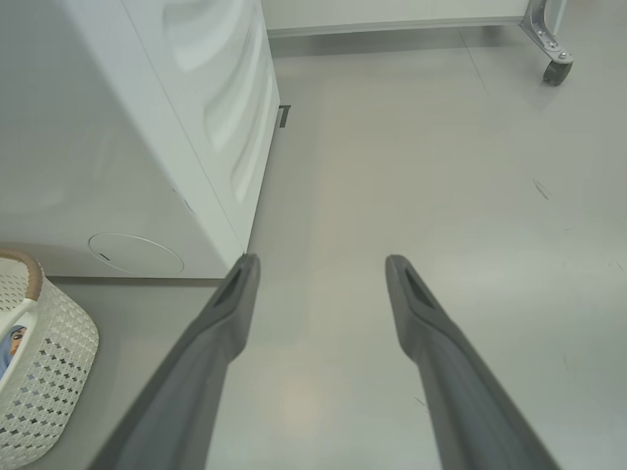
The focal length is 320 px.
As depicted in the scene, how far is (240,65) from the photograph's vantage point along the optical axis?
0.493 m

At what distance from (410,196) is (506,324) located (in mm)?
256

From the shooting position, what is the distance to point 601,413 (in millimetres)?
324

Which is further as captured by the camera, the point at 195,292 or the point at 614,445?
the point at 195,292

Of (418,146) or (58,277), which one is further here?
(418,146)

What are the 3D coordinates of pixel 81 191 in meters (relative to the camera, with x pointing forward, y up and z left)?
(0.310, 0.043, 0.228)

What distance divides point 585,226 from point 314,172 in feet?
1.486

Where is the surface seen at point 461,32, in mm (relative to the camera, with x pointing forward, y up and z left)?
(969, 589, -429)

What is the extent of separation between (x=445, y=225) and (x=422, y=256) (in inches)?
2.90

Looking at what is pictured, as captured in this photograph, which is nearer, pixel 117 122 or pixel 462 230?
pixel 117 122

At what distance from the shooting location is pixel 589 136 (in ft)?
2.025

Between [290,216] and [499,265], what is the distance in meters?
0.335

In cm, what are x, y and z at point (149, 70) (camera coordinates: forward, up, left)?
(26.2, 13.2, 13.2)

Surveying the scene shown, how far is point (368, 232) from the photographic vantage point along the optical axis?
52.2cm

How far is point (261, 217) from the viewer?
1.867 ft

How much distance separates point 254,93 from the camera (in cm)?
56.4

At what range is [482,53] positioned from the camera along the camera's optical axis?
0.874 metres

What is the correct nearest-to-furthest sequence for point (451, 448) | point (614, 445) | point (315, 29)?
1. point (451, 448)
2. point (614, 445)
3. point (315, 29)

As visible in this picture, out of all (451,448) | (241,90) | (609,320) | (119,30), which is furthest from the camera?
(241,90)

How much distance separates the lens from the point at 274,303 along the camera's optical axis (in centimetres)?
45.5

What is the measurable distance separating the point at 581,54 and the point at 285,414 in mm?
1087

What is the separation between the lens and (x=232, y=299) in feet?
0.296

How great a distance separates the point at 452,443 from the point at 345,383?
34.3cm
